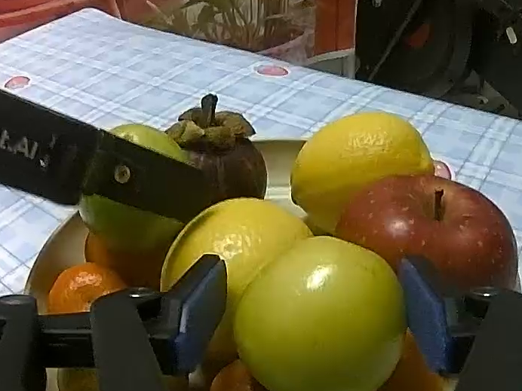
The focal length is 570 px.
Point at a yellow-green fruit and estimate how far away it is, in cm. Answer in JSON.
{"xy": [319, 322], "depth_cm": 12.0}
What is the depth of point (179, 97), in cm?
40.9
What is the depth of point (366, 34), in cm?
132.6
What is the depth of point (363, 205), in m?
0.196
